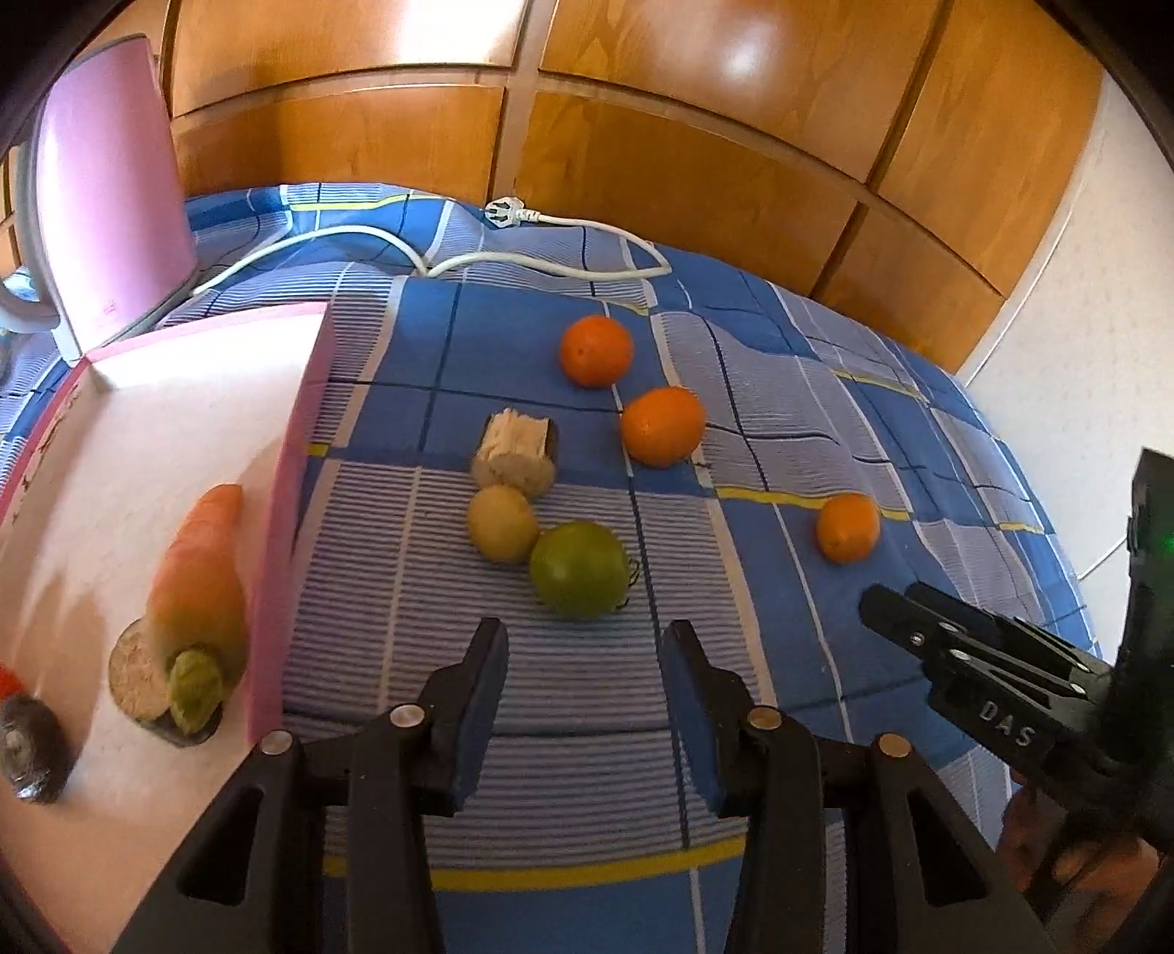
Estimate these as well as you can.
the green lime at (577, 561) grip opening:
0.03m
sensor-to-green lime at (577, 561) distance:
0.14m
